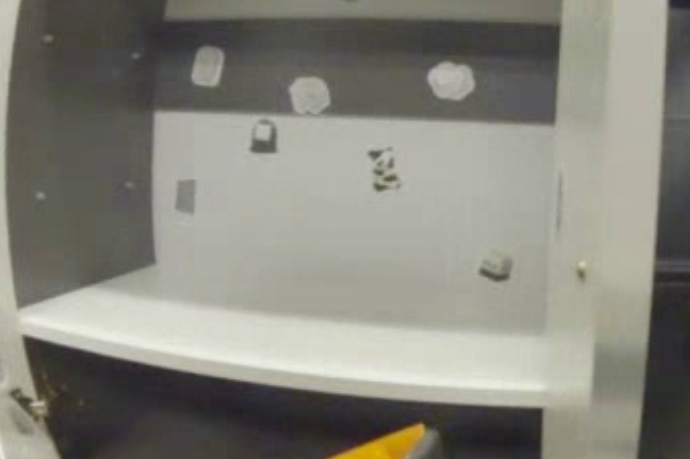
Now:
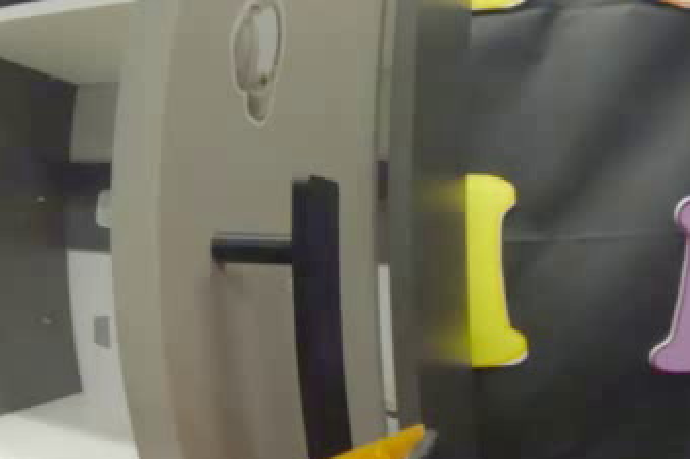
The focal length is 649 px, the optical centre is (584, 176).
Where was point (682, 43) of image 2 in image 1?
out of view
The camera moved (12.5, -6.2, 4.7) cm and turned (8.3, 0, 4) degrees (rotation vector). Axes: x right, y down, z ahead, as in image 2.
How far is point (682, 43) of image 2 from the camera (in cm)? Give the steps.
Same point in image 1: out of view, so can't triangulate
Estimated depth ≈ 101.4 cm
